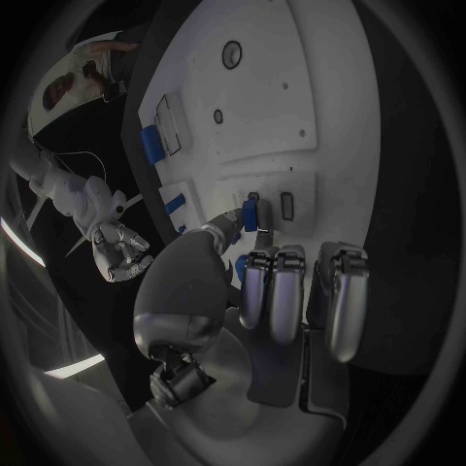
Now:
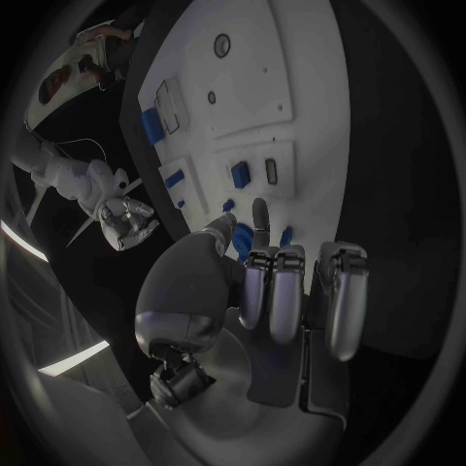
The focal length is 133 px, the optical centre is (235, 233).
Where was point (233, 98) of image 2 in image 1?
[244, 118]
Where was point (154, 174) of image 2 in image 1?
[155, 193]
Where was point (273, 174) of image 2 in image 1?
[289, 209]
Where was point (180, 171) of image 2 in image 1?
[181, 195]
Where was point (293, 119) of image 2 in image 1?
[317, 148]
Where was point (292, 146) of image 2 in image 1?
[314, 179]
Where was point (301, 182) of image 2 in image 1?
[320, 218]
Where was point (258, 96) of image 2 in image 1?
[276, 117]
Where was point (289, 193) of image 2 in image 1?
[307, 231]
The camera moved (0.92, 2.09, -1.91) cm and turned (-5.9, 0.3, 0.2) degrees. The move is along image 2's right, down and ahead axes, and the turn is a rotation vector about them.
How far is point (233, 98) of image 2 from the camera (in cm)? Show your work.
Same point in image 1: (244, 118)
Lens distortion: too large to triangulate
Depth ≈ 11.0 cm
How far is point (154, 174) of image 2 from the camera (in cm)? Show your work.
Same point in image 1: (155, 193)
Lens distortion: too large to triangulate
Depth ≈ 40.9 cm
